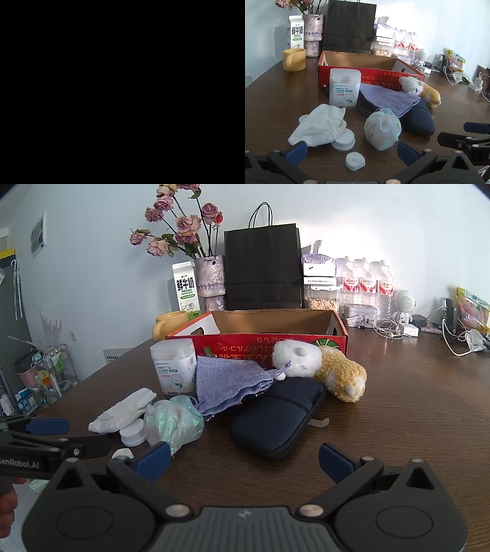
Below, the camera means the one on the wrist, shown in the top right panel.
Operator: closer to camera: the desk at (259, 104) or the plastic bag at (382, 130)? Use a full sentence.
Robot: In the comparison between the desk at (259, 104) and the plastic bag at (382, 130), the closer to the camera is the plastic bag.
Operator: What gripper opening do I need for the white cap at (343, 142), in cm? Use a full sentence.
Robot: The real width of the white cap at (343, 142) is roughly 3.8 cm.
Operator: Depth to the open red box at (372, 71), please. Use cm. Use a full sentence.
Robot: From the lens, the open red box at (372, 71) is about 37.4 cm away.
